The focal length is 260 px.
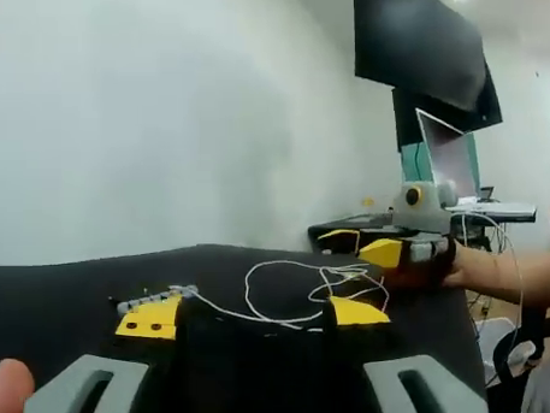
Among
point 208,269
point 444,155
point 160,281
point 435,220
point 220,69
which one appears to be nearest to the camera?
point 435,220

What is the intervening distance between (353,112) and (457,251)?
2056 millimetres

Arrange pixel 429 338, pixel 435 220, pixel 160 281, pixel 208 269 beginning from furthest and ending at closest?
1. pixel 208 269
2. pixel 160 281
3. pixel 435 220
4. pixel 429 338

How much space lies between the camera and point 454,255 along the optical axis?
0.269 metres

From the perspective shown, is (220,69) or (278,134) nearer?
(220,69)

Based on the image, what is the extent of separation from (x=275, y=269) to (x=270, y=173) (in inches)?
24.41

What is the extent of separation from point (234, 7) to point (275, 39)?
30.7cm

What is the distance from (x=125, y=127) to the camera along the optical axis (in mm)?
548

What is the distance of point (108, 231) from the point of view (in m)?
0.522

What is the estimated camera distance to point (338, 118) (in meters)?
1.754

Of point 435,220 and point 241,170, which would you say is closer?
point 435,220

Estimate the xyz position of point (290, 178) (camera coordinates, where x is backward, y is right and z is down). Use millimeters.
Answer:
(-1185, 73, -129)

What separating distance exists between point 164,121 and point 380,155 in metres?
1.888

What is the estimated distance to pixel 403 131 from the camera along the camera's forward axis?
101.5 centimetres

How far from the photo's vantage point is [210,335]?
0.748 ft

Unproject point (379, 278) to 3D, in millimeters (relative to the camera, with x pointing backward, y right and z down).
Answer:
(-381, 171, 120)

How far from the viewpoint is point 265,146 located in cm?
103.4

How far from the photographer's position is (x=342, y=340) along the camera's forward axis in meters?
0.075

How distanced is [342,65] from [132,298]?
2323 millimetres

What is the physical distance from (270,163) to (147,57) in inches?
25.30

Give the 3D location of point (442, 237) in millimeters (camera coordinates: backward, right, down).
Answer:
(-253, 197, 41)

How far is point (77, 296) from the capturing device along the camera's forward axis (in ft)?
0.868

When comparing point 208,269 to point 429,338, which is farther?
point 208,269
